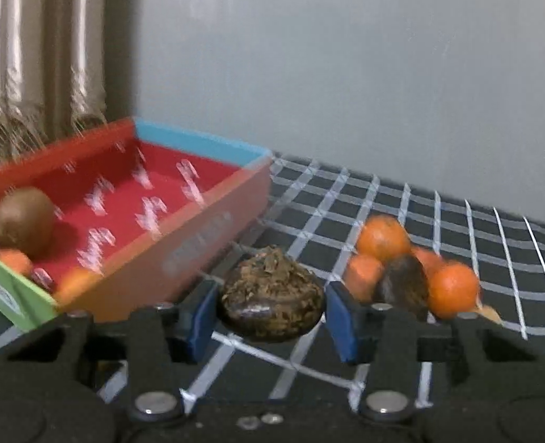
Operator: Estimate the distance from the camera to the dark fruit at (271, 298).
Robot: 118 millimetres
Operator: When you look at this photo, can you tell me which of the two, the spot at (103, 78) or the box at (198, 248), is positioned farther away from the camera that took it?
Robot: the spot at (103, 78)
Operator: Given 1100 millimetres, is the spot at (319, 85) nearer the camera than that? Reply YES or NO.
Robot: YES
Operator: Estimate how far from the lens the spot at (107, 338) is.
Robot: 83 millimetres
